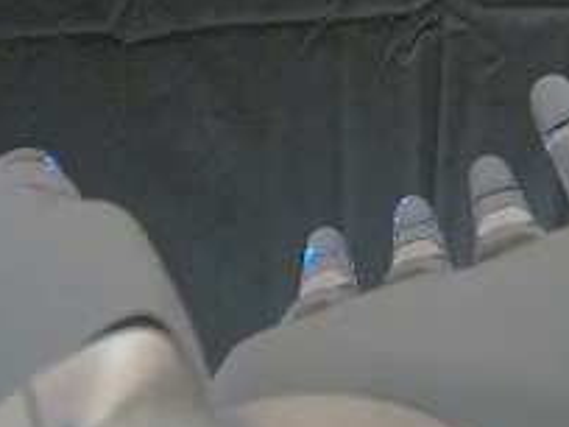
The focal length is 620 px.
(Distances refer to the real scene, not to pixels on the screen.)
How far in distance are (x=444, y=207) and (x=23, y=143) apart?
55.8cm

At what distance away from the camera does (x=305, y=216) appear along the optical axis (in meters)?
0.62

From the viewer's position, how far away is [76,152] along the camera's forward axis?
773mm

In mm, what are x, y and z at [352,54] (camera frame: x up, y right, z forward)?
(142, 66, 581)

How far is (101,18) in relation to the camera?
0.73m

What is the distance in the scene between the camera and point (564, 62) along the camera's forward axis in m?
0.49

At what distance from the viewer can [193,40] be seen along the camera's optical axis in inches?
26.47

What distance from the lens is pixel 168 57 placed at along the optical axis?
27.19 inches

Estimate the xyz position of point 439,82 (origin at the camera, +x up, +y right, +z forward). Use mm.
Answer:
(110, 140, 544)

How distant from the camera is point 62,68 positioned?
77.4 centimetres

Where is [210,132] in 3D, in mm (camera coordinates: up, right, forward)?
(83, -79, 670)

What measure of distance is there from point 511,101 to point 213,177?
1.040ft

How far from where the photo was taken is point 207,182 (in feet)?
2.22

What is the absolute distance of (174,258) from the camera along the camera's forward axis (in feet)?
2.33
